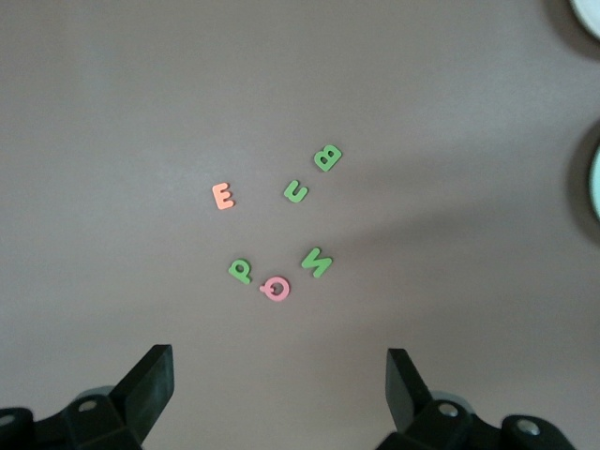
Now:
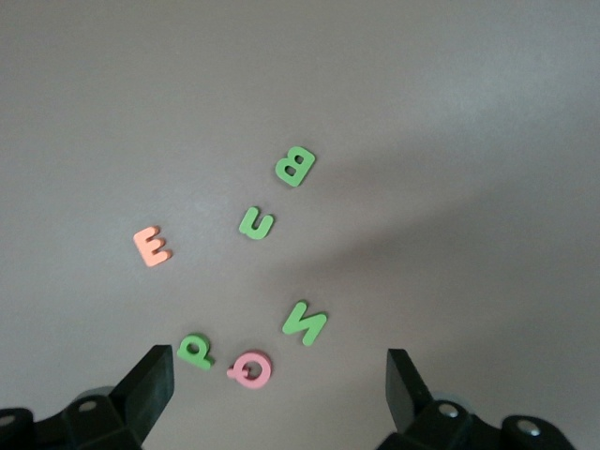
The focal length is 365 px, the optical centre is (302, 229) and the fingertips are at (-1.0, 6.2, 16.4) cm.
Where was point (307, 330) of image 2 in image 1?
[317, 267]
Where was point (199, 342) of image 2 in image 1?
[244, 265]
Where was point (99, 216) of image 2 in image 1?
[190, 170]
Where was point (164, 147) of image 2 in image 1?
[241, 131]
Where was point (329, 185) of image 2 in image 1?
[349, 174]
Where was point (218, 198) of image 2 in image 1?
[272, 170]
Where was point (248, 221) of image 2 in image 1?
[291, 189]
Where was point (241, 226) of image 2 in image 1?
[285, 192]
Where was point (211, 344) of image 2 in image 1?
[252, 267]
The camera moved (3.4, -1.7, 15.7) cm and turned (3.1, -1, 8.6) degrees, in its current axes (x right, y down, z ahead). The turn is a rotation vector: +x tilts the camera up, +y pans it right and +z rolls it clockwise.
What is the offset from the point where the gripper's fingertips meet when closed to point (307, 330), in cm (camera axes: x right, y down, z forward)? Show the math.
Match in image 1: (317, 267)
Lens distortion: small
Without the rotation = (317, 267) rotated by (-3.1, 1, -8.6) degrees = (331, 284)
Shift in y = 284 − 330 = -46 px
Pixels from centre = 284 − 229 = 55 px
Depth = (focal length × move down − pixels from centre × move ahead) / shift = (365 × (-1.7) − 55 × 15.7) / (-46) = (-620.5 − 863.5) / (-46) = -1484 / (-46) = 32.3 cm
Right of the camera = (x − centre x) × depth / focal length = (307 − 302) × 32.3 / 365 = 0.4 cm
Down from the camera = (y − centre y) × depth / focal length = (330 − 229) × 32.3 / 365 = 8.9 cm
From the fingertips = (right, down, depth) − fingertips = (0.4, 8.9, 32.3) − (-1.0, 6.2, 16.4) = (1.4, 2.7, 15.9) cm
Between the fingers? no
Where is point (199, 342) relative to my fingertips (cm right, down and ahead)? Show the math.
Match in image 1: (244, 265)
Lens distortion: small
Without the rotation = (244, 265) rotated by (-3.1, 1, -8.6) degrees = (258, 293)
Shift in x = 258 − 199 = 59 px
Pixels from centre = 258 − 302 = -44 px
Depth = (focal length × move right − pixels from centre × move ahead) / shift = (365 × 3.4 − (-44) × 15.7) / 59 = (1241 − (-690.8)) / 59 = 1931.8 / 59 = 32.7 cm
Right of the camera ≈ -9.4 cm
Down from the camera ≈ 10.3 cm
From the fingertips = (right, down, depth) − fingertips = (-9.4, 10.3, 32.7) − (-1.0, 6.2, 16.4) = (-8.4, 4.1, 16.3) cm
Between the fingers? no
